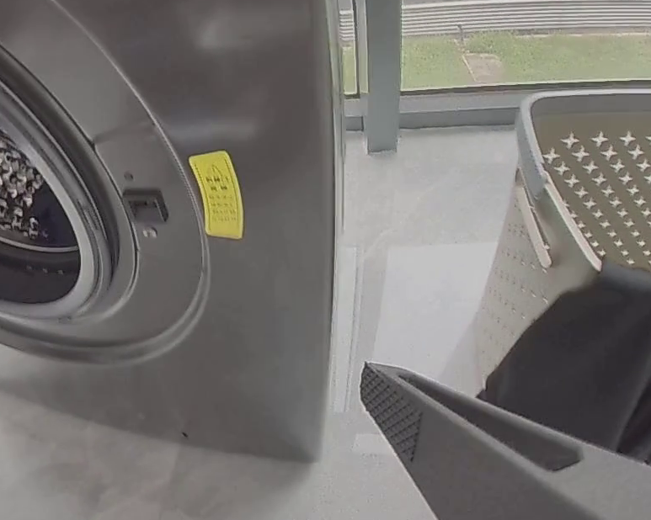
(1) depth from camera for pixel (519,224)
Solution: 487mm
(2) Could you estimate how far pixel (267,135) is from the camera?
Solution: 175mm
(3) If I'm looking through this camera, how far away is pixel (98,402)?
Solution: 497mm
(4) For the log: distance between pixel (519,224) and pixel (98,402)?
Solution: 522mm
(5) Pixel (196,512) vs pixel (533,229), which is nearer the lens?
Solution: Pixel (533,229)
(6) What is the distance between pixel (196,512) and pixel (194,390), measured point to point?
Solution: 245mm
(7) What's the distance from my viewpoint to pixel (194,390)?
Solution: 404mm
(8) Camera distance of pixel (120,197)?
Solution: 217mm
